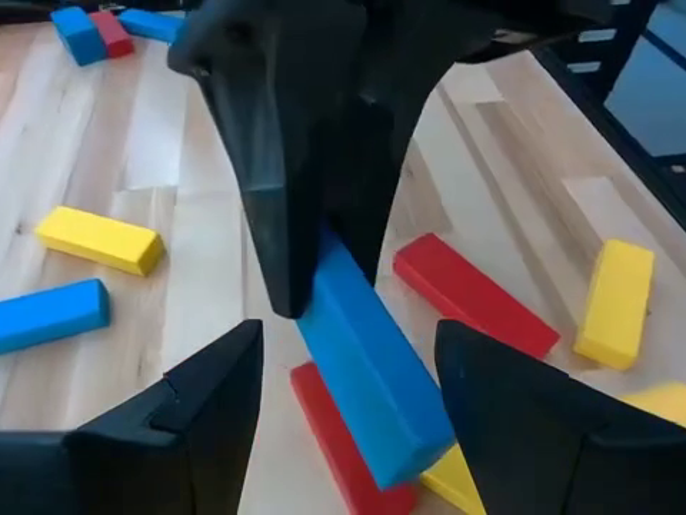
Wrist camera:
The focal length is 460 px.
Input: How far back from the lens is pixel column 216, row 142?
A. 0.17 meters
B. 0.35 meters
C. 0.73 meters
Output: B
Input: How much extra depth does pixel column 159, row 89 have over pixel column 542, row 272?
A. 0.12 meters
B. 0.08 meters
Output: A
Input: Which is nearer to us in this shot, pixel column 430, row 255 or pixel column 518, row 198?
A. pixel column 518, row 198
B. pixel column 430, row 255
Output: B
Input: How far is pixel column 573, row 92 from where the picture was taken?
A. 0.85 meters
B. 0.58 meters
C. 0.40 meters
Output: C
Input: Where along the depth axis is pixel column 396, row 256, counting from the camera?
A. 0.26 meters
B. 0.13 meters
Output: A
